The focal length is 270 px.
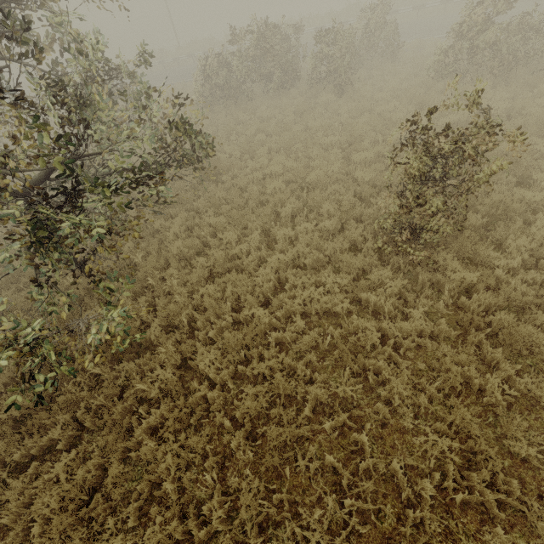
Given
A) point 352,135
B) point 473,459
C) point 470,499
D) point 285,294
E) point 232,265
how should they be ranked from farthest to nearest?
point 352,135 > point 232,265 > point 285,294 > point 473,459 > point 470,499

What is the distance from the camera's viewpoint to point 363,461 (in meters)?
3.68

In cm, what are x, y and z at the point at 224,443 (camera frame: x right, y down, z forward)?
(-78, 282, 448)

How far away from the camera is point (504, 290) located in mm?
4938

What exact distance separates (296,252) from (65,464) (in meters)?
5.97

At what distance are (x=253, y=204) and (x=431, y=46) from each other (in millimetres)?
16624

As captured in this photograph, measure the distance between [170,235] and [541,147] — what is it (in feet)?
35.3

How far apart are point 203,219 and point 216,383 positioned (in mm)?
5215

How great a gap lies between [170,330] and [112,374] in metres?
1.38

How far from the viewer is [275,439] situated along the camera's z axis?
4.38 metres

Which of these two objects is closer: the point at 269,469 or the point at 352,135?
the point at 269,469

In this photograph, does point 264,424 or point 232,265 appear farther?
point 232,265

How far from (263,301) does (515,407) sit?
4.55 meters

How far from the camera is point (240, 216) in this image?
328 inches

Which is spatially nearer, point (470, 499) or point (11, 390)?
point (470, 499)

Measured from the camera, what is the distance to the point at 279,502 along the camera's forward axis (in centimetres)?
385

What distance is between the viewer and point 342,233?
7.05m

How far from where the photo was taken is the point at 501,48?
10.5m

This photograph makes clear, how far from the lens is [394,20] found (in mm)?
15406

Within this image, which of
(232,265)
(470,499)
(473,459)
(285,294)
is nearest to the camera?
(470,499)

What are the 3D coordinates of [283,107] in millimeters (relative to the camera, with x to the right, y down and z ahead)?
(572, -8206, 13570)

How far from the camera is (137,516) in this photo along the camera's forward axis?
159 inches

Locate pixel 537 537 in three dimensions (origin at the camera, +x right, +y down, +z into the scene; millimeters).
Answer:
(3105, 3105, 3180)
